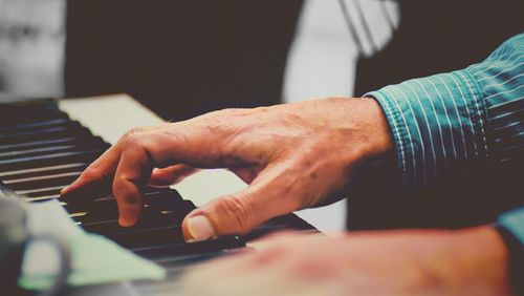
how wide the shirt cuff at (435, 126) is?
65mm
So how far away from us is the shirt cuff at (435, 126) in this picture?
746mm
